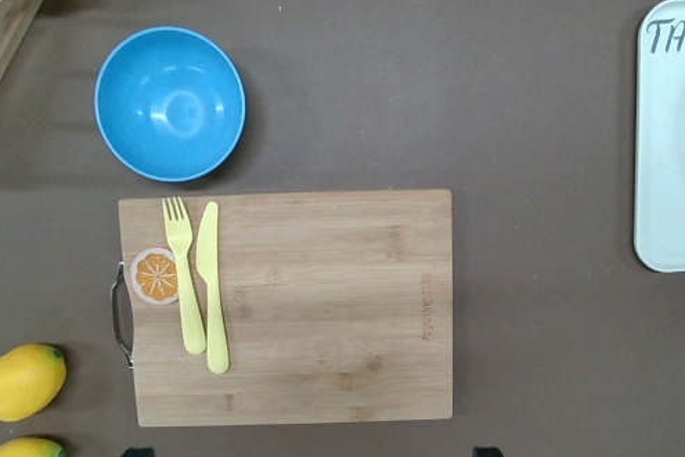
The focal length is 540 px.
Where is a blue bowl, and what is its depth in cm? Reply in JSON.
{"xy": [170, 99], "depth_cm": 51.6}
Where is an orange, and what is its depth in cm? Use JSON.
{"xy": [152, 270], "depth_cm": 53.5}
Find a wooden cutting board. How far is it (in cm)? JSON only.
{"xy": [336, 279], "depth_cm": 54.0}
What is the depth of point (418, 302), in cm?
54.3
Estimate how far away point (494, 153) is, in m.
0.538
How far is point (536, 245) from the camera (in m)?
0.550
